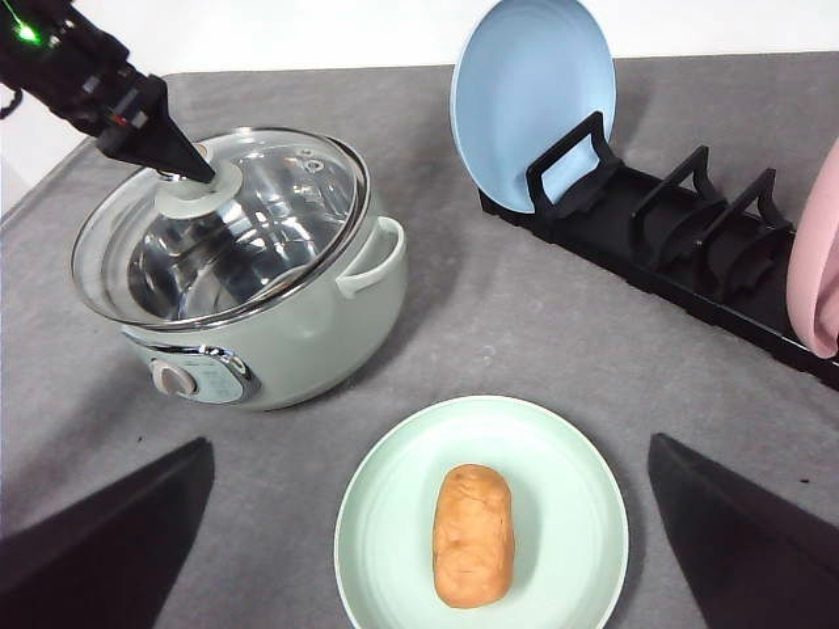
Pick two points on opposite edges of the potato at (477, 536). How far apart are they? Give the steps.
True size ≈ 5.1 cm
Opposite edges: (433, 536), (513, 536)
Size in pixels = 513 - 433 = 80 px
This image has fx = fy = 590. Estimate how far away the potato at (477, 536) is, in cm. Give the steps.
Depth = focal length × true size / size in pixels = 590 × 5.1 / 80 = 37.6 cm
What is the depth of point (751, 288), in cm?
49.0
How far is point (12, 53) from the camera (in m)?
0.35
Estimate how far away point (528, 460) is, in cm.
44.4
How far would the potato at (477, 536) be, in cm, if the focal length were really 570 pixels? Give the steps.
Depth = focal length × true size / size in pixels = 570 × 5.1 / 80 = 36.3 cm
